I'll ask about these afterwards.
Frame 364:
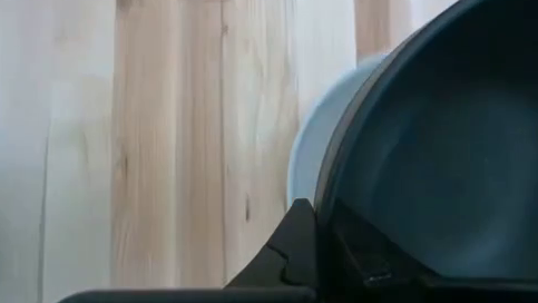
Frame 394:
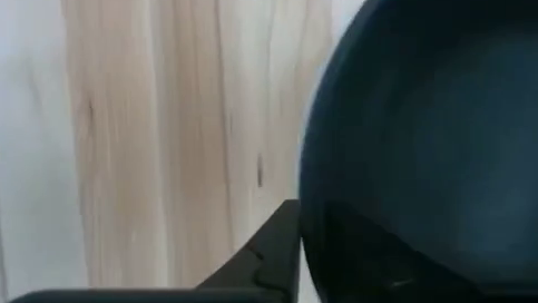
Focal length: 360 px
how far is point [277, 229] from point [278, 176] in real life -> ~99 millimeters
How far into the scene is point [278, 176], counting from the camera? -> ~180 millimeters
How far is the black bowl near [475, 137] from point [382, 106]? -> ~34 millimeters
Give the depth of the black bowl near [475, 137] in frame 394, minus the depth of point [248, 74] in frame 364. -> -144 millimeters
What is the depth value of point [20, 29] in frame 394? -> ~177 millimeters
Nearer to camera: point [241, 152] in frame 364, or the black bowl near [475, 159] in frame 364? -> the black bowl near [475, 159] in frame 364
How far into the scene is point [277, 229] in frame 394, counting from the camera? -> ~82 millimeters
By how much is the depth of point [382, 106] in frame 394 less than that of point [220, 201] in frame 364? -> 140 millimeters
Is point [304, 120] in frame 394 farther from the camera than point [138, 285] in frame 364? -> no
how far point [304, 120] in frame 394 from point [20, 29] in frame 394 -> ~146 millimeters
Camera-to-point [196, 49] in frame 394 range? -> ~175 millimeters
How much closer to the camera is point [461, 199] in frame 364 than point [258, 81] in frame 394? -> 40 millimeters
